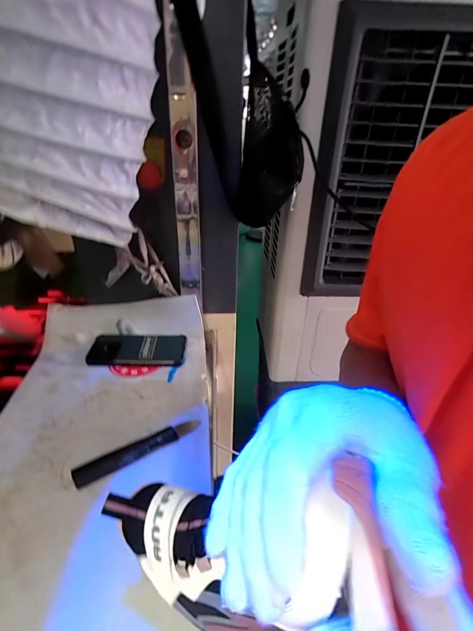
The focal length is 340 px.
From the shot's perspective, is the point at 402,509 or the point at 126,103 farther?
the point at 126,103

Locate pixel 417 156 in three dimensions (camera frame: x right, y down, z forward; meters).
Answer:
(0.134, -0.118, 0.251)

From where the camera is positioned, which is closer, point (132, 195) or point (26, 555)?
point (26, 555)

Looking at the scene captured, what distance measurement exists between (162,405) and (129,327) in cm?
19.4

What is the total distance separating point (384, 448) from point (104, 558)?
1.038 feet

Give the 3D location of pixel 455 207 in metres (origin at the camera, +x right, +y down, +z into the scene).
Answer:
(0.140, -0.069, 0.218)

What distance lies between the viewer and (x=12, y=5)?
0.277 m

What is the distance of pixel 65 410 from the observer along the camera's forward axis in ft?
1.648

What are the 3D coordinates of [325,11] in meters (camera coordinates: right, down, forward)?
(0.148, -0.503, 0.561)

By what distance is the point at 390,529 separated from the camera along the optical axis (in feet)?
0.480

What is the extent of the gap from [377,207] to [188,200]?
978mm

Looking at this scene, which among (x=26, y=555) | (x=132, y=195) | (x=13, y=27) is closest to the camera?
(x=13, y=27)

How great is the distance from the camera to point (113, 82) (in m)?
0.344

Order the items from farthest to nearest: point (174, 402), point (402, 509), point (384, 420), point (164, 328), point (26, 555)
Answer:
point (164, 328) → point (174, 402) → point (26, 555) → point (384, 420) → point (402, 509)

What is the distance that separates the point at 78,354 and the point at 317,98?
0.637 m

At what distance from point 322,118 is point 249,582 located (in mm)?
718

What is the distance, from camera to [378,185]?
700mm

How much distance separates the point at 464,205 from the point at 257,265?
922 millimetres

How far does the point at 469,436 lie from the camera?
0.676 ft

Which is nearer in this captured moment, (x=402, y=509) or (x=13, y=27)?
(x=402, y=509)

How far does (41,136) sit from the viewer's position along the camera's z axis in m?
0.341

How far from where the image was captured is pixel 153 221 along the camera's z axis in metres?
0.659

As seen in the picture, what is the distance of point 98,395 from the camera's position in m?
0.531
